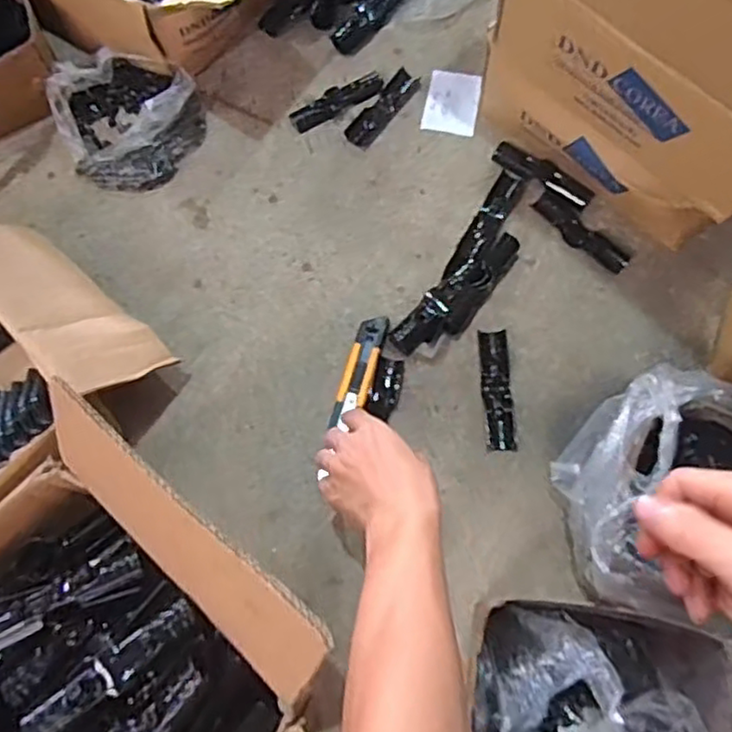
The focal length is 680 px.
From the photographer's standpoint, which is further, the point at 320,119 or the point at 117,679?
the point at 320,119

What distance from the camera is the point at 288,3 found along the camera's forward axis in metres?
0.890

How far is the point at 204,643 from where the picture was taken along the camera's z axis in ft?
1.740

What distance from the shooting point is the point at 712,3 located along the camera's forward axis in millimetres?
451

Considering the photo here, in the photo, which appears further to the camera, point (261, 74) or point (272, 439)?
point (261, 74)

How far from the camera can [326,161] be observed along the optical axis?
2.734 feet

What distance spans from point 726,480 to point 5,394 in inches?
24.87

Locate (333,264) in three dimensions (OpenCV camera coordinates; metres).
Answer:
(-0.037, -0.119, 0.790)

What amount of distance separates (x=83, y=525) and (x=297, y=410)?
0.741ft

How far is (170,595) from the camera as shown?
0.543m

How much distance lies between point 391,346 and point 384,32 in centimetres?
44.4

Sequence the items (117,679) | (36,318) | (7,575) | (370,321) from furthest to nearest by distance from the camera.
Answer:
(370,321), (36,318), (7,575), (117,679)

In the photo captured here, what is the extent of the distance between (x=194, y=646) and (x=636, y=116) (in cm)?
58.9

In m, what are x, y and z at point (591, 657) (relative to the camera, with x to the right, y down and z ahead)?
(0.181, 0.231, 0.553)

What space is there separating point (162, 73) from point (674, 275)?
0.667 metres

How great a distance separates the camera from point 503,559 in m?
0.675

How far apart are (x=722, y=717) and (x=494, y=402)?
33.0cm

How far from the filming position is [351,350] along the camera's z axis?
0.748 metres

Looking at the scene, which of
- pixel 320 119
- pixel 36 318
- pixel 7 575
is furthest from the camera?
pixel 320 119

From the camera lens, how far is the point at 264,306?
78.4cm

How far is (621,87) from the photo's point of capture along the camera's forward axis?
1.982 ft

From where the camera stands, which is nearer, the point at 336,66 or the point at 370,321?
the point at 370,321

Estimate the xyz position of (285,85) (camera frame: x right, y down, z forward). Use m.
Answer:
(-0.103, -0.364, 0.868)
